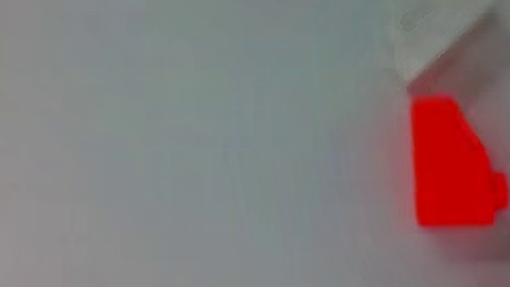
Scanning this photo from top to bottom, which do you reach first, the larger red block near (453, 165) or the white block near (440, 27)?
The white block.
Treated as a south-up map, would the larger red block near (453, 165) lie to the south of the white block near (440, 27)?
No.
